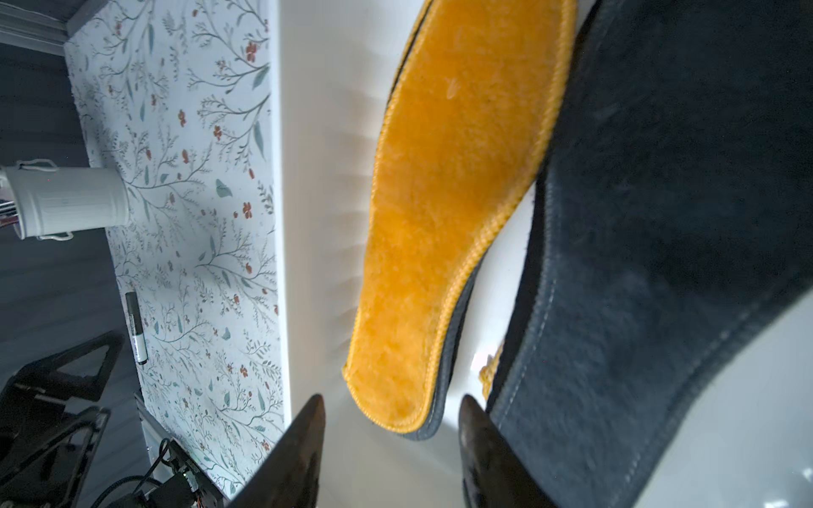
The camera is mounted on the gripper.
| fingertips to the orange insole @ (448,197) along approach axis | 0.06m |
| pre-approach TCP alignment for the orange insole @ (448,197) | right 0.02m; up 0.05m |
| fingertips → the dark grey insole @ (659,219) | 0.11m |
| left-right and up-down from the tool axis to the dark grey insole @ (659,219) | right 0.09m; up 0.05m |
